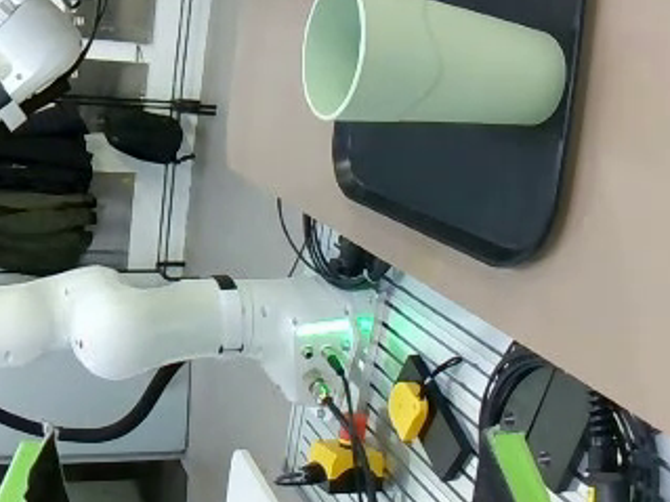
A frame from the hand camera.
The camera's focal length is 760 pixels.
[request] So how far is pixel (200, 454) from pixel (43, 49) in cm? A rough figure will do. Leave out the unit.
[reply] 370
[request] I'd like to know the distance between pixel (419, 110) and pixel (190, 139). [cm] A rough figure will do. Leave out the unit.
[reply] 403
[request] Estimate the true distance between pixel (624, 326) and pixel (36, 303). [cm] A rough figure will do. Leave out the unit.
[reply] 75
